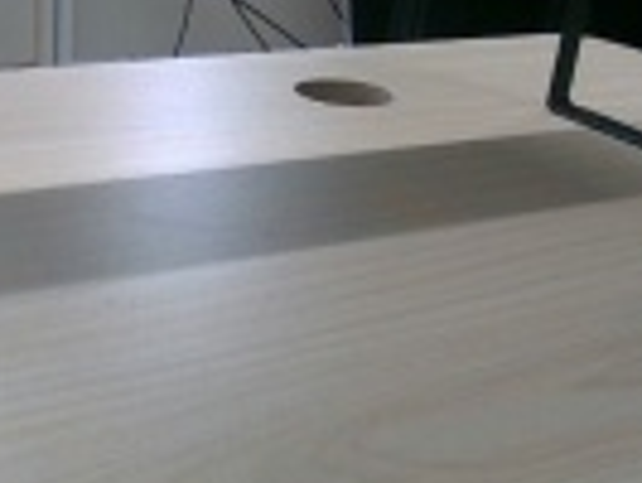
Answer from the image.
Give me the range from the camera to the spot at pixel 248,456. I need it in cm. It's roughly 23.0 centimeters from the lens.
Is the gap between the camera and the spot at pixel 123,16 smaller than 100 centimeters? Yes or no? No.
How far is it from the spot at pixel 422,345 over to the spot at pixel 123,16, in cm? The distance is about 139.2 centimeters.
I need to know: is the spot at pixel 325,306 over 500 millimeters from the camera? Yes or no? No.
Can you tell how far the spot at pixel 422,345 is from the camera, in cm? The depth is 28.8 centimeters.
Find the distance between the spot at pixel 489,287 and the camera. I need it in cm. 32.8 centimeters or so.
